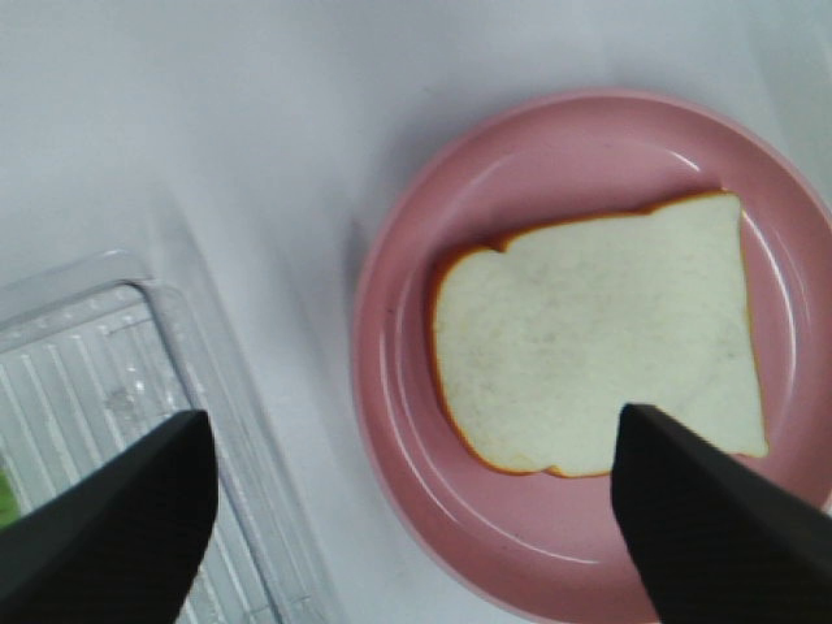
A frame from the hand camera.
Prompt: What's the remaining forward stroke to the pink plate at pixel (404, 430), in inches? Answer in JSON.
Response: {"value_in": 4.9}

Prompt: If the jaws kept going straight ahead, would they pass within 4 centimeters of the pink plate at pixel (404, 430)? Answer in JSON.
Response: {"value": false}

